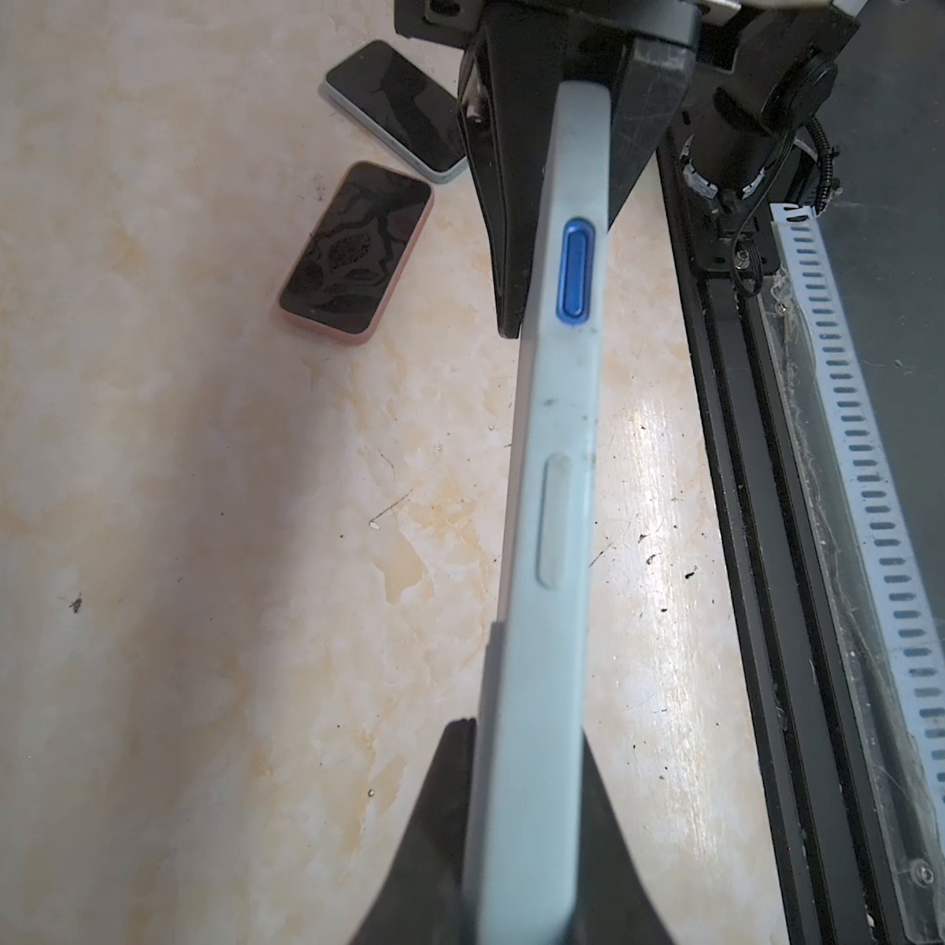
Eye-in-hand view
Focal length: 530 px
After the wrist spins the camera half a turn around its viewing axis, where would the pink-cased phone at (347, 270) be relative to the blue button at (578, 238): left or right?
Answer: Right
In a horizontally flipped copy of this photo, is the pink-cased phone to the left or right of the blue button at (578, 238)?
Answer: Right
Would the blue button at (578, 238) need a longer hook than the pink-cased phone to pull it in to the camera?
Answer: No
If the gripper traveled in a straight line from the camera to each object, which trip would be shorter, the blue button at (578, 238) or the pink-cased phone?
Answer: The blue button
